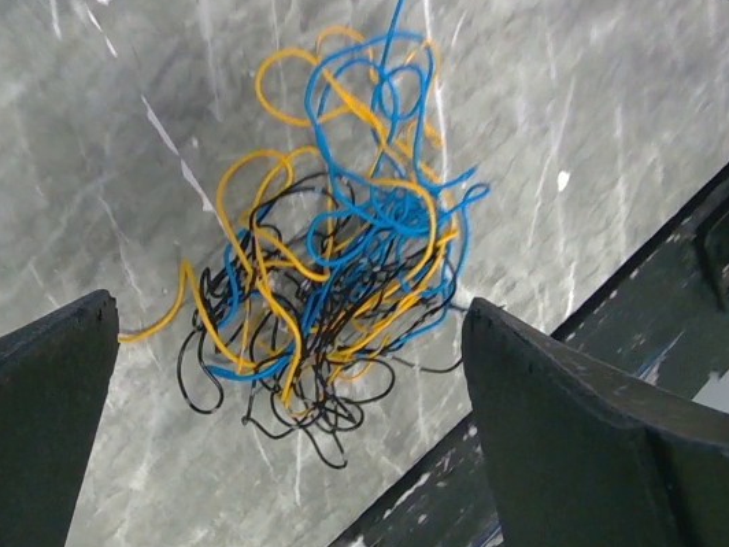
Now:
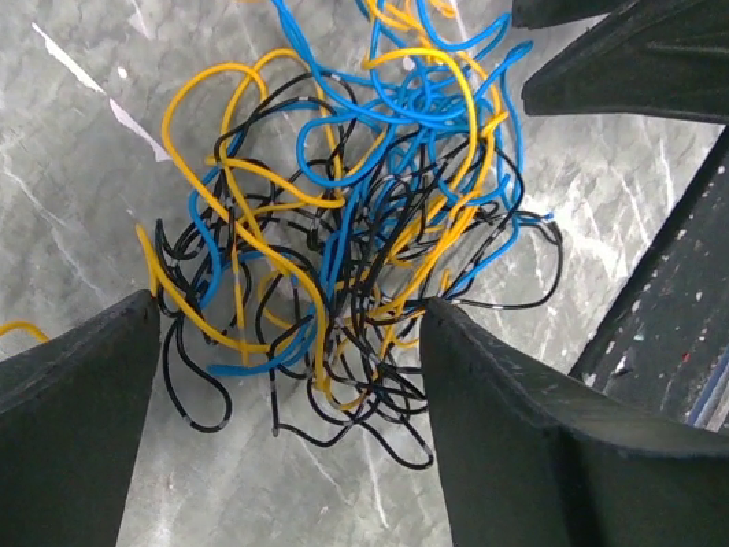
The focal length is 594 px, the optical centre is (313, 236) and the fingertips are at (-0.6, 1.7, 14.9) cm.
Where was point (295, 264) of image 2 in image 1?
[286, 308]
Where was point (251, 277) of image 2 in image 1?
[251, 310]
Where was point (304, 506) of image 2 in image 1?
[244, 477]
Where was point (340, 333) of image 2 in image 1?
[305, 364]
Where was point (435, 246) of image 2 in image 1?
[386, 314]
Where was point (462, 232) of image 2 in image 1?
[407, 308]
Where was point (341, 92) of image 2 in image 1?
[345, 191]
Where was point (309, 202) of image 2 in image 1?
[304, 273]
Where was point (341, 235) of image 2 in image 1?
[322, 292]
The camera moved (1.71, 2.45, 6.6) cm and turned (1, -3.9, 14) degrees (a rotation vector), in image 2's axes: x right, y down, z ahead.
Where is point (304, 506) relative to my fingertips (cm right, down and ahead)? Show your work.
Match in image 1: (244, 477)
Lens distortion: small
With the camera's turn undone = (244, 477) rotated by (-1, 3.9, -14) degrees = (346, 493)
Parallax in x = 346 - 304 = 42 px
Pixels from centre = 346 - 313 = 33 px
Depth = (focal length * move right - pixels from centre * move ahead) / parallax = (594 * 1.71 - 33 * 6.6) / 42 = (1015.74 - 217.8) / 42 = 797.94 / 42 = 19.0 cm
Right of the camera = (x - centre x) * depth / focal length = (304 - 313) * 19.0 / 594 = -0.3 cm
Down from the camera = (y - centre y) * depth / focal length = (506 - 236) * 19.0 / 594 = 8.6 cm
Offset = (right, down, depth) - fingertips = (-0.3, 8.6, 19.0) - (-0.6, 1.7, 14.9) = (0.3, 6.9, 4.1) cm
Between the fingers? no
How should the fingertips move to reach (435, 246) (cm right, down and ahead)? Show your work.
Match in image 1: (386, 314)
Lens distortion: small
With the camera's turn undone = (386, 314) rotated by (-1, 3.9, -14) degrees = (446, 300)
Parallax in y = 300 - 246 = 54 px
Pixels from centre = 300 - 236 = 64 px
Depth = (focal length * move down - pixels from centre * move ahead) / parallax = (594 * 2.45 - 64 * 6.6) / 54 = (1455.3 - 422.4) / 54 = 1032.9 / 54 = 19.1 cm
Right of the camera = (x - centre x) * depth / focal length = (435 - 313) * 19.1 / 594 = 3.9 cm
Down from the camera = (y - centre y) * depth / focal length = (246 - 236) * 19.1 / 594 = 0.3 cm
Offset = (right, down, depth) - fingertips = (3.9, 0.3, 19.1) - (-0.6, 1.7, 14.9) = (4.5, -1.4, 4.2) cm
Between the fingers? no
